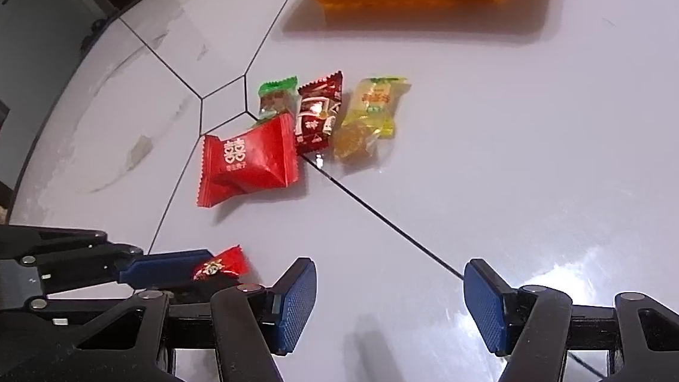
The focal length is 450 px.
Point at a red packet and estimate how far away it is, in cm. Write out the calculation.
Pixel: (252, 161)
Endpoints: (238, 135), (253, 192)
Span in pixels = √((253 - 238)² + (192 - 135)²) = 59 px
True span ≈ 3.5 cm
Distance from the camera = focal length × true span / span in pixels = 450 × 3.5 / 59 = 26.7 cm
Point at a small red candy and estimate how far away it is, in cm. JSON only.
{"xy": [233, 264], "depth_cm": 23.1}
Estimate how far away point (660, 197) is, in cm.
18.4
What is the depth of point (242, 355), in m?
0.068
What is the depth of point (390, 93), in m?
0.265
